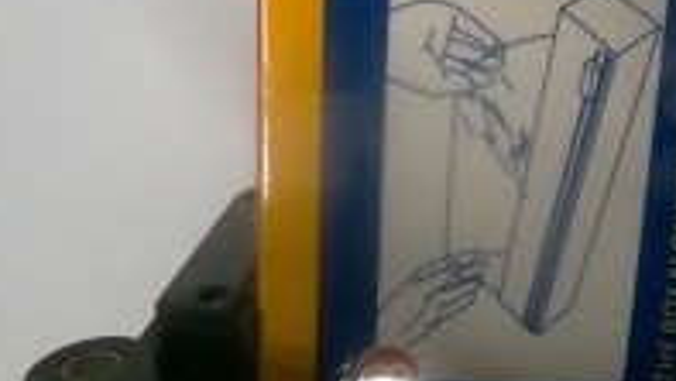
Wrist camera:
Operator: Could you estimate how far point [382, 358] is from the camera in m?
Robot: 0.069
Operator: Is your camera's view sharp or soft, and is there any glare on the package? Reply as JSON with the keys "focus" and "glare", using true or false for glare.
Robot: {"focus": "soft", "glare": true}
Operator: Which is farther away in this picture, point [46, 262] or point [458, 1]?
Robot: point [46, 262]
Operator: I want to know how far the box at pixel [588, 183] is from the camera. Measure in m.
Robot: 0.063
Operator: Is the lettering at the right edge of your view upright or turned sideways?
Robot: Turned sideways
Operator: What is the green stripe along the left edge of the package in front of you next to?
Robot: That stripe is yellow-orange, not green, and it's next to a dark blue band.
